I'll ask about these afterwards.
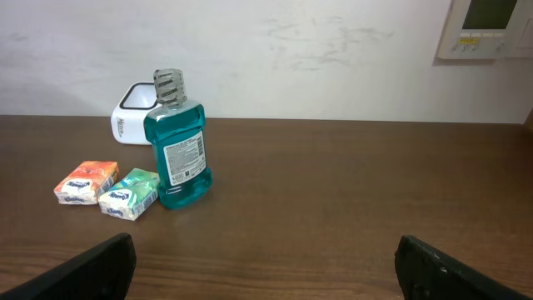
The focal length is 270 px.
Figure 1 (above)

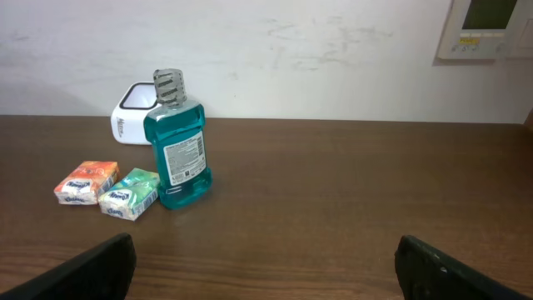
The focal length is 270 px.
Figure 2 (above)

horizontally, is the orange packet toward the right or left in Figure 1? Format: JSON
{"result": "left"}
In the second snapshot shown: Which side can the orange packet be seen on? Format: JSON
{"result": "left"}
